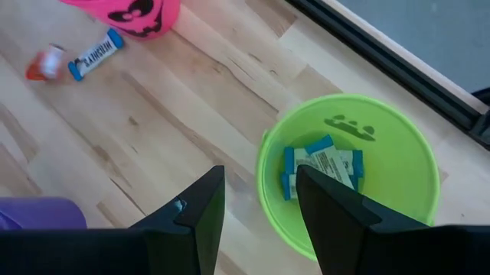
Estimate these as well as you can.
Operator: Is the dark frame rail at x=398, y=69 to the gripper's left or to its right?
Robot: Right
Operator: How much further along its pointing direction must the tool tip go to reach the level of the dark frame rail at x=398, y=69?
Robot: 22.2 centimetres
Operator: Does pointing the jaws straight at the dark frame rail at x=398, y=69 require an upward or a downward shift in the gripper camera image?
Robot: Up
